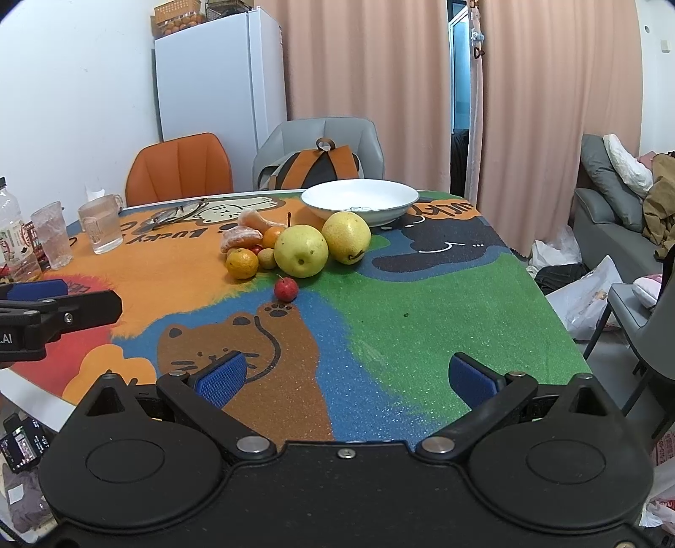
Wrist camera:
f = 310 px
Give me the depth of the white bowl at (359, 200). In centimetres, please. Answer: 59.3
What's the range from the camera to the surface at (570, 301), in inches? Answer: 49.4
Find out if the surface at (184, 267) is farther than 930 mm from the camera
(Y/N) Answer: N.
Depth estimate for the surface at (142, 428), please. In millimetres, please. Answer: 53
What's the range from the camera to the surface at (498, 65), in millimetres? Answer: 1282
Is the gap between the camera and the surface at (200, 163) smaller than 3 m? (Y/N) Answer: Y.
